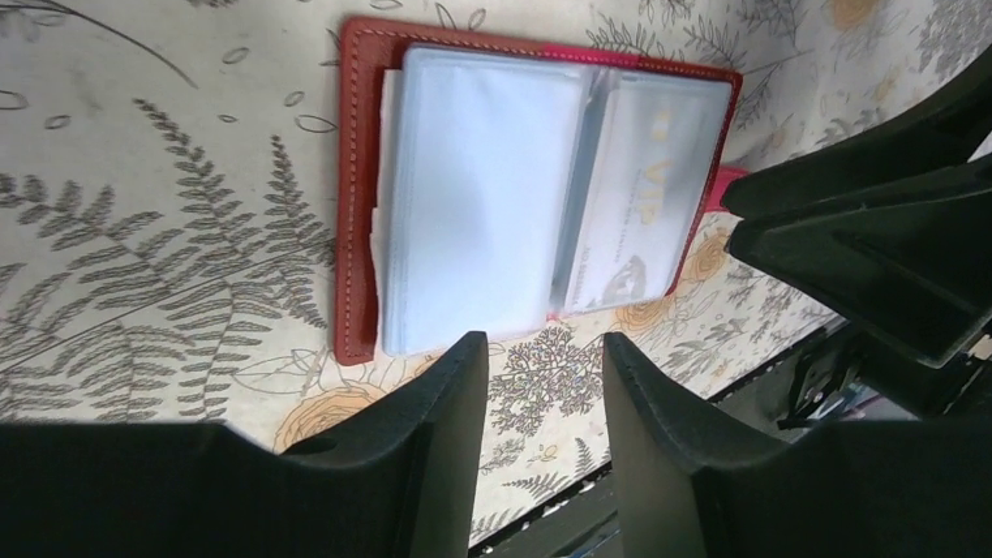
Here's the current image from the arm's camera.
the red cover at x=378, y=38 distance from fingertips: 8.8 cm
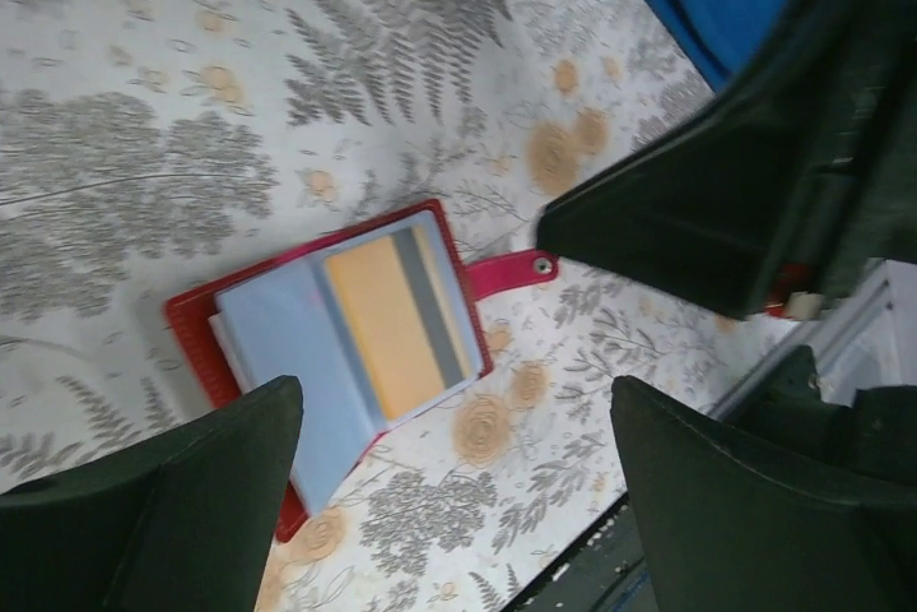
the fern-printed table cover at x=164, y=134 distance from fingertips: 17.2 cm
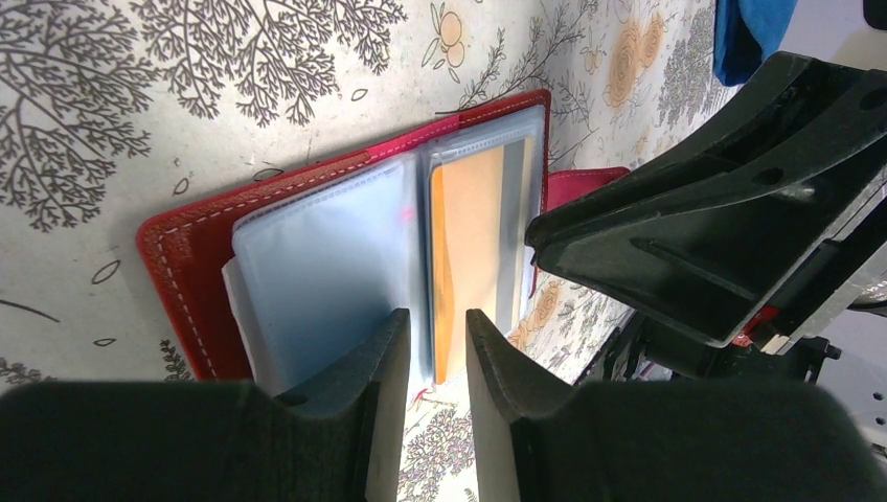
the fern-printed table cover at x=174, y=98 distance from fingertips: 9.5 cm
